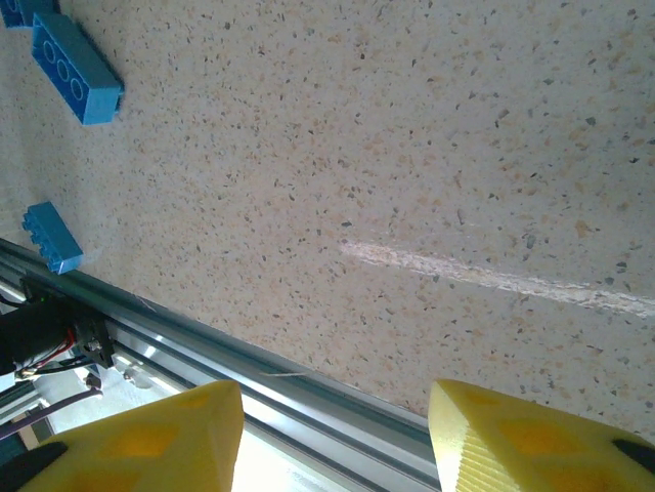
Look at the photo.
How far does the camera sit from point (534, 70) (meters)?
0.126
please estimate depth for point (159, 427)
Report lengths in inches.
2.7
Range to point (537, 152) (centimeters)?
13.3
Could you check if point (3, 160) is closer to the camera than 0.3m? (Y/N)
N.
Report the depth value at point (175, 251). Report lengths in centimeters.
28.8
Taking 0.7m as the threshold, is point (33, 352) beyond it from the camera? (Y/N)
N.
